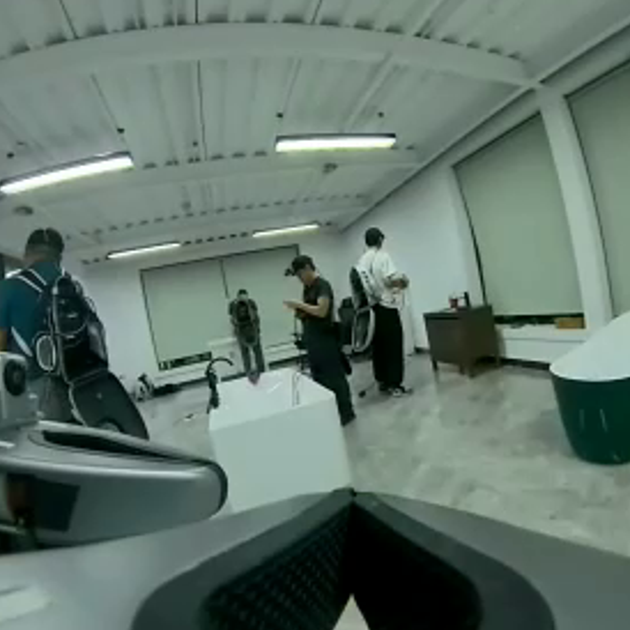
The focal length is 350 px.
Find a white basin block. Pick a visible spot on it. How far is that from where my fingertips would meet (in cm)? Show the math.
Where the fingertips would meet: pixel (333, 486), depth ~ 10.7 cm
White basin block: pixel (274, 440), depth ~ 182.4 cm
Ahead = object depth - fingertip depth = 182.4 - 10.7 = 171.7 cm
Right of the fingertips ~ -43.5 cm
Down from the fingertips ~ 59.2 cm
Total distance = sqrt(ahead**2 + right**2 + down**2) = sqrt(171.7**2 + (-43.5)**2 + 59.2**2) = 186.8 cm
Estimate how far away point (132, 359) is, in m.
5.211
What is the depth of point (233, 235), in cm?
529.2
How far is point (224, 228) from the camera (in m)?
5.010
